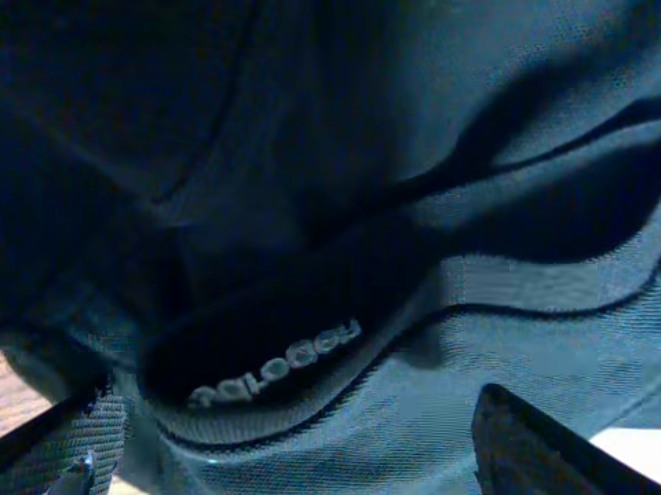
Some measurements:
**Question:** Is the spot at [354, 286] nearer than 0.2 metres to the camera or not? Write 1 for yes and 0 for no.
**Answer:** 1

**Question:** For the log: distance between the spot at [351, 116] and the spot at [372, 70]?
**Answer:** 0.010 metres.

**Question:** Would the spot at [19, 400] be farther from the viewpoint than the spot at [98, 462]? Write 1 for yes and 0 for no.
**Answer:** 1

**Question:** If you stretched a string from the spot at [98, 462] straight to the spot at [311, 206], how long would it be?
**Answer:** 0.067 metres.

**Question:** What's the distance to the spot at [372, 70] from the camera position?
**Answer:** 0.089 metres.

